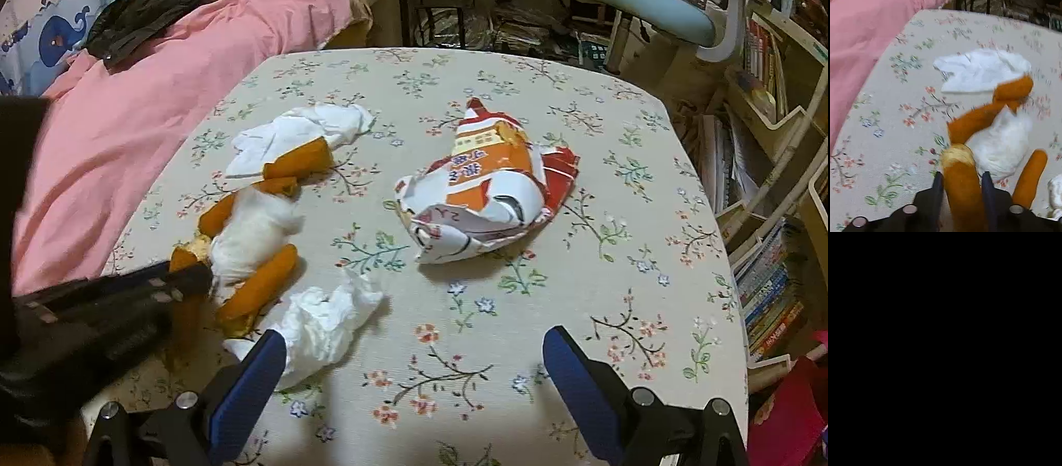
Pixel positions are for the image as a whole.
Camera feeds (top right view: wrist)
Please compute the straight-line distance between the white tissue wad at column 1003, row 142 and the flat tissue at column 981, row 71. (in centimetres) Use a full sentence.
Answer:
The flat tissue at column 981, row 71 lies at a distance from the white tissue wad at column 1003, row 142 of about 9.1 cm.
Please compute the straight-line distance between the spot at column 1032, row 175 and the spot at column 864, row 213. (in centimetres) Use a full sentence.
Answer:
The spot at column 864, row 213 lies at a distance from the spot at column 1032, row 175 of about 13.9 cm.
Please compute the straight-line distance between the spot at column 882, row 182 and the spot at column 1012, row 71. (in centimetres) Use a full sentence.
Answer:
The spot at column 1012, row 71 lies at a distance from the spot at column 882, row 182 of about 18.2 cm.
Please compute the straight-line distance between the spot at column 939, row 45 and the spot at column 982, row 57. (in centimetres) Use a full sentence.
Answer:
The spot at column 982, row 57 lies at a distance from the spot at column 939, row 45 of about 6.7 cm.
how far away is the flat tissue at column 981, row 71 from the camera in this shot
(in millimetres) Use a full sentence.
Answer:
The flat tissue at column 981, row 71 is at a depth of 185 mm.
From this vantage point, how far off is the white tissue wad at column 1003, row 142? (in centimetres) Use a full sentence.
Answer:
The distance from the camera to the white tissue wad at column 1003, row 142 is 13.1 cm.
